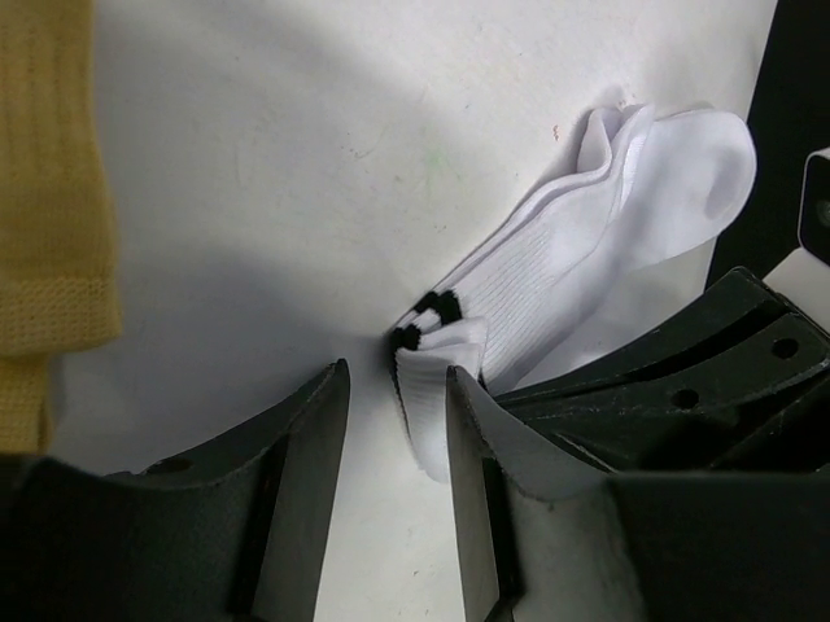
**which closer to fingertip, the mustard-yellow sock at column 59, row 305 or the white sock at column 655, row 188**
the mustard-yellow sock

